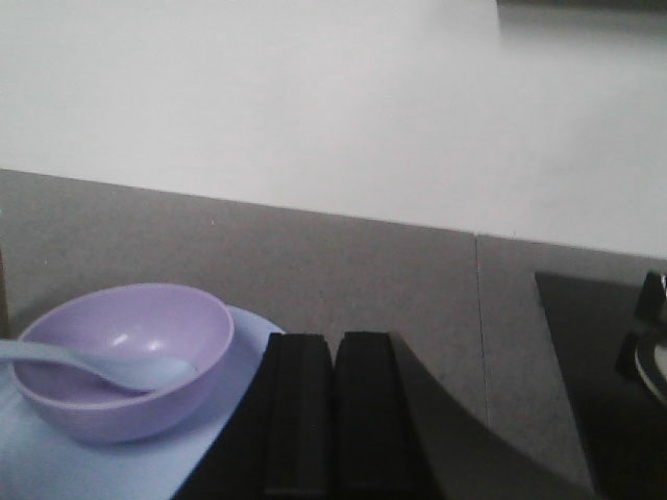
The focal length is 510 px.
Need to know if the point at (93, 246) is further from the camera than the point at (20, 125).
Nope
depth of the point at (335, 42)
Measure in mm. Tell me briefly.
Roughly 627 millimetres from the viewpoint.
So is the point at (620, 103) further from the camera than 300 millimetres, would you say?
Yep
